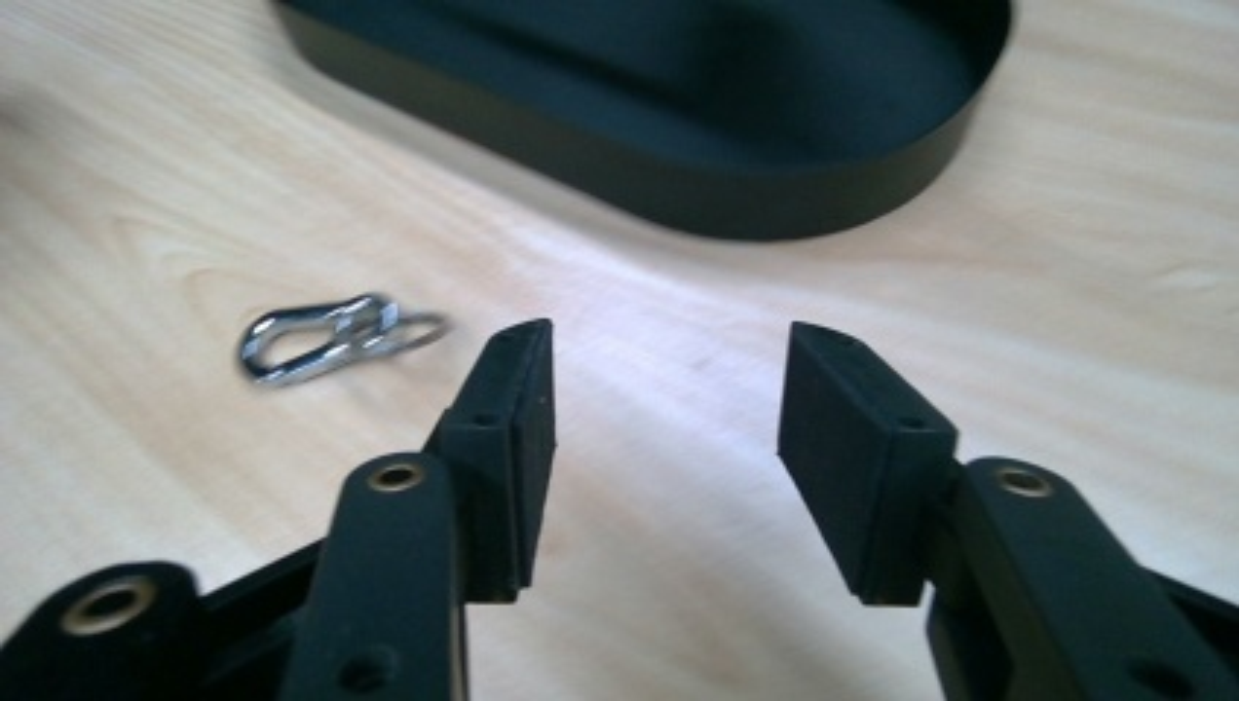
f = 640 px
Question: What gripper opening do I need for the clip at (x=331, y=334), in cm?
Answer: 1.8 centimetres

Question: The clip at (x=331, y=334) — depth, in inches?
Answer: 7.4 inches

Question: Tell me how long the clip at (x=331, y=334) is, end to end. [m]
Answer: 0.053 metres

